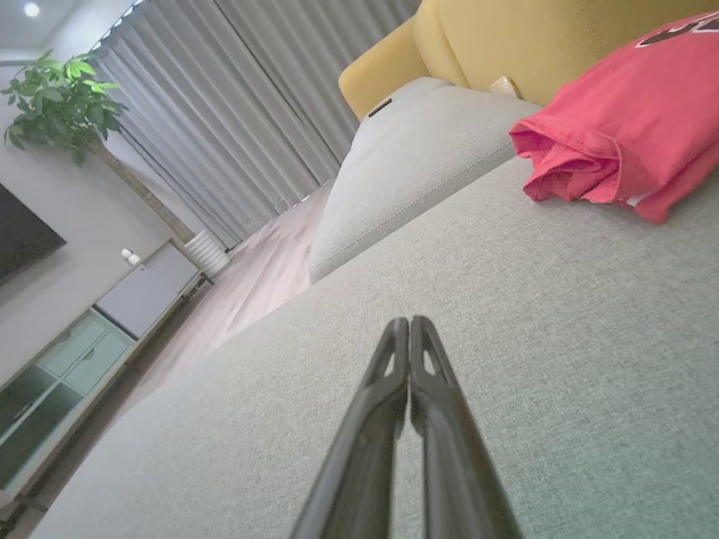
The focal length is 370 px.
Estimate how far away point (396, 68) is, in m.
2.52
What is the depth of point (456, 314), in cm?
25.1
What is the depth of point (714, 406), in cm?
13.9
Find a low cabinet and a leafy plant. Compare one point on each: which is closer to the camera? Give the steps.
Low cabinet: at (76, 352), depth ~ 192.2 cm
Leafy plant: at (61, 98), depth ~ 253.5 cm
Depths: 192.2 < 253.5
Answer: low cabinet
